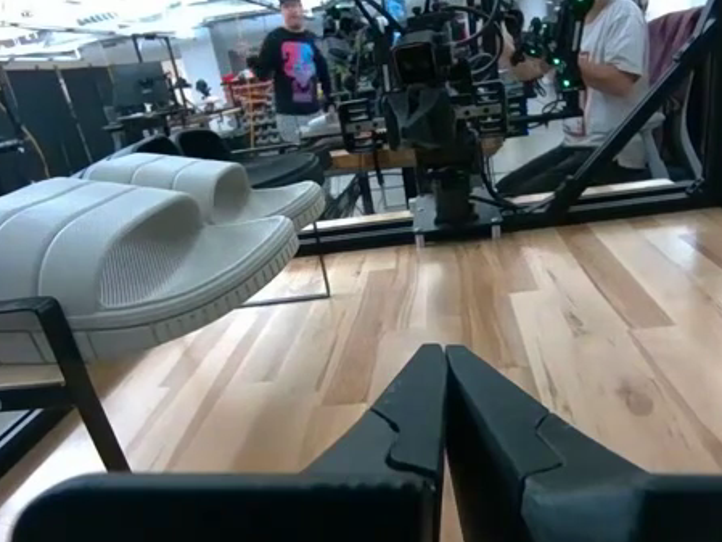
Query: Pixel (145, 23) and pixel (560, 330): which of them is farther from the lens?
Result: Pixel (145, 23)
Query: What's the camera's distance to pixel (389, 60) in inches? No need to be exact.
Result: About 24 inches
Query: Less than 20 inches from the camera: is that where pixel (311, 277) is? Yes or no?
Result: No
